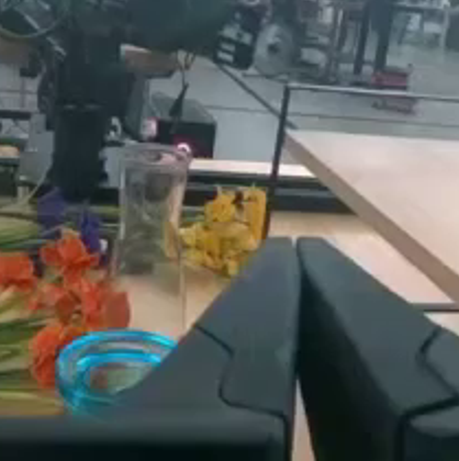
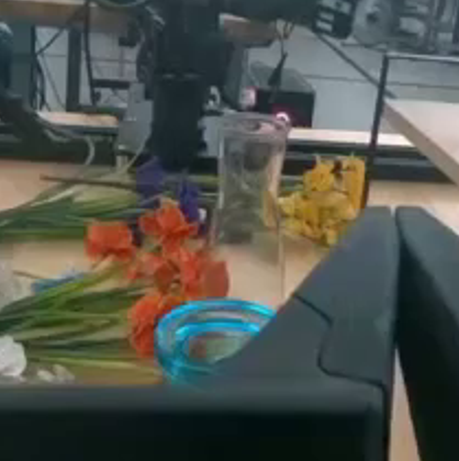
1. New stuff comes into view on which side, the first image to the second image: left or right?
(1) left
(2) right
1
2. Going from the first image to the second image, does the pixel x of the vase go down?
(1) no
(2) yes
1
